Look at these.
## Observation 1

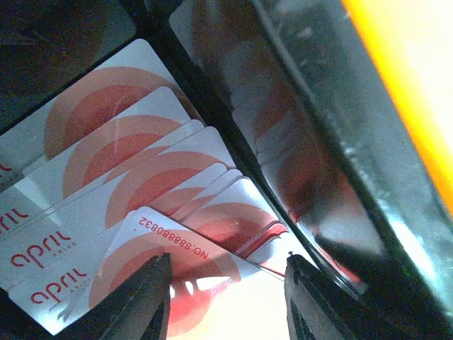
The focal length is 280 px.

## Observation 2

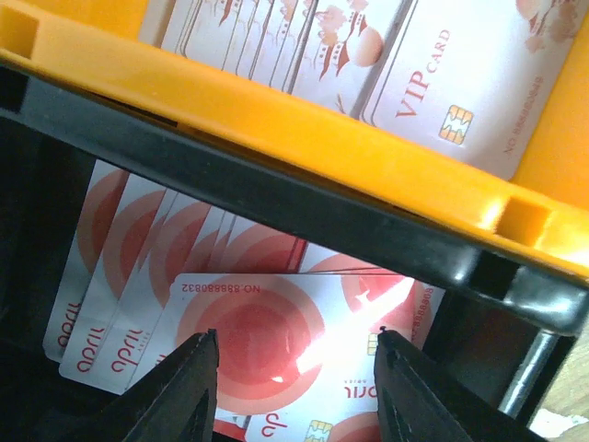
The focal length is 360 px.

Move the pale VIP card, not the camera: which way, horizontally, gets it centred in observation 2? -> right
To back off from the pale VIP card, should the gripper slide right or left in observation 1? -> right
